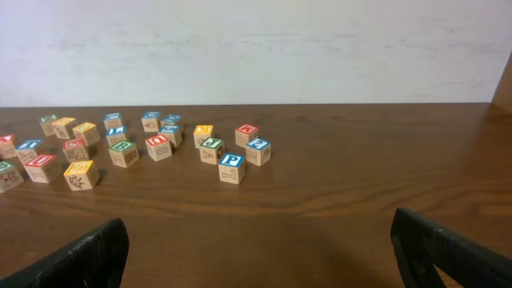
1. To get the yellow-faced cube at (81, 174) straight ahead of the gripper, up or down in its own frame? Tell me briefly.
It's down in the gripper's frame.
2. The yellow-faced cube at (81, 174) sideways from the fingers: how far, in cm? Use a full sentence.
Measured left/right from the fingertips, the yellow-faced cube at (81, 174) sits 24 centimeters left.
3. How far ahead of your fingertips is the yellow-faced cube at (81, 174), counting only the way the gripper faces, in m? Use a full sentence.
For the fingertips to be even with the yellow-faced cube at (81, 174), the arm must advance 0.23 meters.
